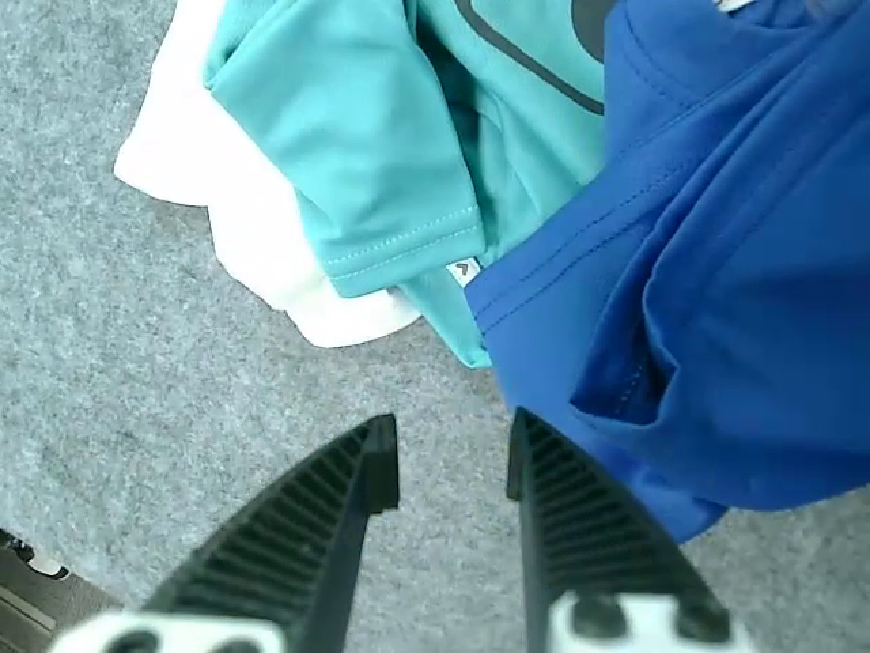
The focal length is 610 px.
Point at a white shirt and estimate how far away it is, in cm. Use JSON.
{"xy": [246, 219], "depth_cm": 21.9}
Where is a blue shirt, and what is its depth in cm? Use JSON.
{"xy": [734, 272], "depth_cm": 16.6}
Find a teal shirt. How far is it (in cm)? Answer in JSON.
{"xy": [396, 123], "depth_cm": 18.9}
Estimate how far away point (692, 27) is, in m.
0.159
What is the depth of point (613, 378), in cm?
17.1
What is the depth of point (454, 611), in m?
0.254
